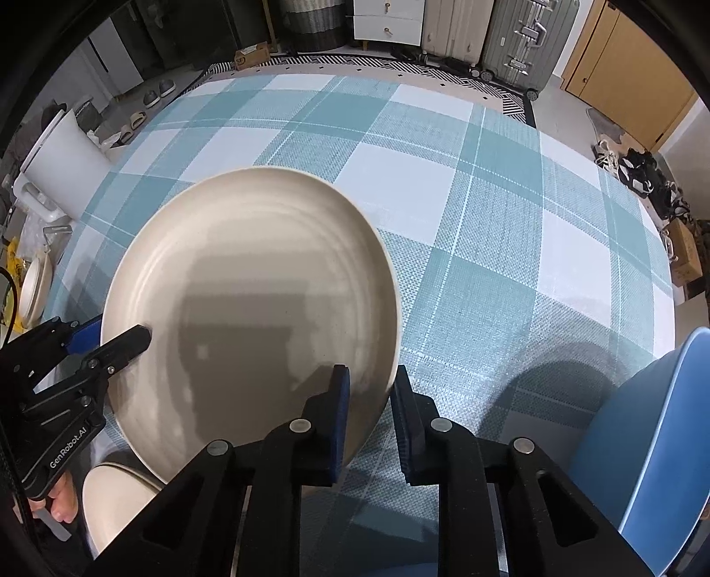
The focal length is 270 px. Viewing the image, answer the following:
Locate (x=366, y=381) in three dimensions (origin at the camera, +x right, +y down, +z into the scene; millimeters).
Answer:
(-1, 38, 132)

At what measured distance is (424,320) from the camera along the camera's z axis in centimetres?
15.7

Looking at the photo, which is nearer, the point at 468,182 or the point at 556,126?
the point at 468,182

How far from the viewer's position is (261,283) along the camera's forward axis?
153mm

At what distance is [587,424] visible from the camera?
0.134 meters

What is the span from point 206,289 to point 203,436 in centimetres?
9.4

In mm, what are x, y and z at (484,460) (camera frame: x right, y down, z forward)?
(34, 45, 64)

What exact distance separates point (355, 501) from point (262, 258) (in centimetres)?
15.7

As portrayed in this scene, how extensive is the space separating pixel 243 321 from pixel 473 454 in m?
0.138

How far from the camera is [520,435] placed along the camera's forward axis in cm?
13.7

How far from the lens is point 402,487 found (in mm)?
132

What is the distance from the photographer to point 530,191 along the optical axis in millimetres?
182

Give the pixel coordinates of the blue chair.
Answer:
(656, 435)

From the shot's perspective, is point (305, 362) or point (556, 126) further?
point (556, 126)

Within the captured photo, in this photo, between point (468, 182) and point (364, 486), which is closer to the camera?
point (364, 486)

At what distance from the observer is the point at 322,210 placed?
6.05 inches

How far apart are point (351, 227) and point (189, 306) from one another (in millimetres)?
117

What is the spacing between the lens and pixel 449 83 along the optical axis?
97.6 cm
